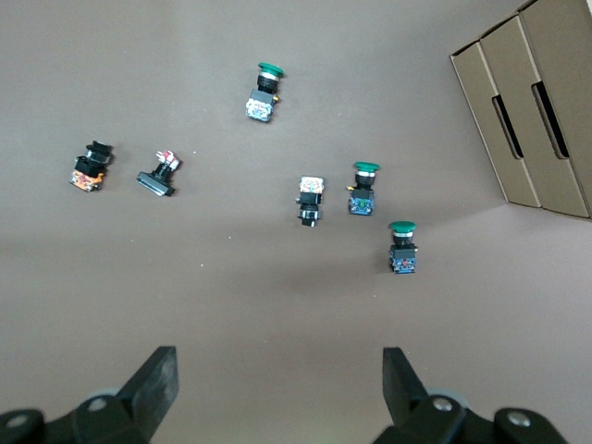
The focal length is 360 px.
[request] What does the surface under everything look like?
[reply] A smooth, plain grayish surface
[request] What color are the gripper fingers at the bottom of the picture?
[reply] The gripper fingers are black.
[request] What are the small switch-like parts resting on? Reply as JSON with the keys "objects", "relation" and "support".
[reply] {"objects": "small switch-like parts", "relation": "on", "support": "plain flat surface"}
[request] I need to know: is the cardboard box seen at (532, 111) over 20 centimeters from the camera?
[reply] Yes
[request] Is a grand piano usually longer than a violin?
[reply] Yes, a grand piano is much longer than a violin.
